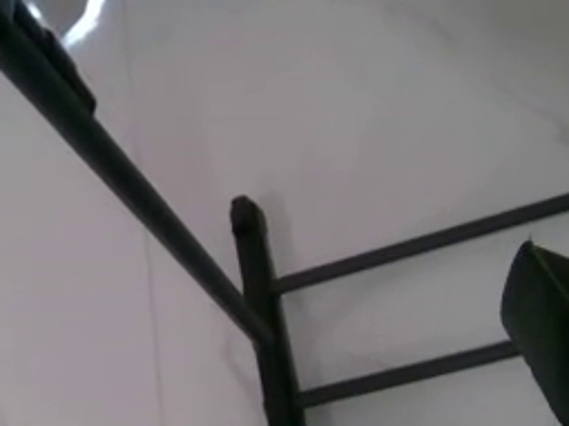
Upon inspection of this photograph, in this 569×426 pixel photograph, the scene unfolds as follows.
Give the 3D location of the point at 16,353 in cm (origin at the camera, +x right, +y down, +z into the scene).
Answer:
(-35.9, 18.8, 92.5)

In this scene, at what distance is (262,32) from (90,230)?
377 millimetres

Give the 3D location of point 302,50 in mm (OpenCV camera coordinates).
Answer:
(19, -222, 1048)

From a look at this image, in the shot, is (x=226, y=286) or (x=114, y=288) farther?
(x=114, y=288)

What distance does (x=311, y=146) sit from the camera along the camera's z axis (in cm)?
96.8

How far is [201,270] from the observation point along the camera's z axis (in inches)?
25.06

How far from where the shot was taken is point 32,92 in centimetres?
42.4

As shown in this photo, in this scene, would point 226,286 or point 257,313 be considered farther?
point 257,313

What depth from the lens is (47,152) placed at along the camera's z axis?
1.085m

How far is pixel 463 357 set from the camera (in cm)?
78.4

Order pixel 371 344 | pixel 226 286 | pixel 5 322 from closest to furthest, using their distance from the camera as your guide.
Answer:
1. pixel 226 286
2. pixel 371 344
3. pixel 5 322

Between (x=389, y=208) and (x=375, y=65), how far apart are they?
8.42 inches

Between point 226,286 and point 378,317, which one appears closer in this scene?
point 226,286

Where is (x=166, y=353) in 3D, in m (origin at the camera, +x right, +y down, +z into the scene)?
(-0.146, 0.172, 0.872)

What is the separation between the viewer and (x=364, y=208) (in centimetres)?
90.3

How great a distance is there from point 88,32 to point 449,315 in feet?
2.426

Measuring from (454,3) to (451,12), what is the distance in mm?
14

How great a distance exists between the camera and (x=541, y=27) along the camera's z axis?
964mm

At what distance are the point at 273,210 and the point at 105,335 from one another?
266mm

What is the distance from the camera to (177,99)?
1067 mm

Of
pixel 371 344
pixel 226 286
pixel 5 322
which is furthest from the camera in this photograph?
pixel 5 322

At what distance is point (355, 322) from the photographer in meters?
0.835

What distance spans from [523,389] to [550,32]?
1.465 feet
